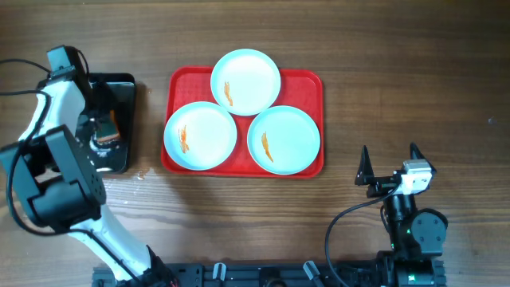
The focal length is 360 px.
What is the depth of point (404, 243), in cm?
65.1
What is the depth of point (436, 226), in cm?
58.8
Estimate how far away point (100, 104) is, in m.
0.811
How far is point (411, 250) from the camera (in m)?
0.614
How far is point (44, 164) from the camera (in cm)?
52.3
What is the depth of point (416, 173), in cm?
73.3
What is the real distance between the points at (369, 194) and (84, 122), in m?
0.644
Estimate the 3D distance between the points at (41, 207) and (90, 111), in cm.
34.9
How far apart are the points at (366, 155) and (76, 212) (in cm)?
52.0
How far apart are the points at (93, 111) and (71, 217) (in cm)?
32.8
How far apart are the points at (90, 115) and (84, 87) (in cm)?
17.7
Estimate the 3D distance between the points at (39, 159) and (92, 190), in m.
0.095
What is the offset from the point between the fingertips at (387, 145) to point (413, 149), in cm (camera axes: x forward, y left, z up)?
-1.3, -4.8, -0.8
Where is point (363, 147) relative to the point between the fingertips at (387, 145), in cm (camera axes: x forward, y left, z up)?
-1.0, 5.2, -0.5
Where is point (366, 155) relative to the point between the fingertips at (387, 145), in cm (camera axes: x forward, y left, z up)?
-2.6, 5.2, -2.0
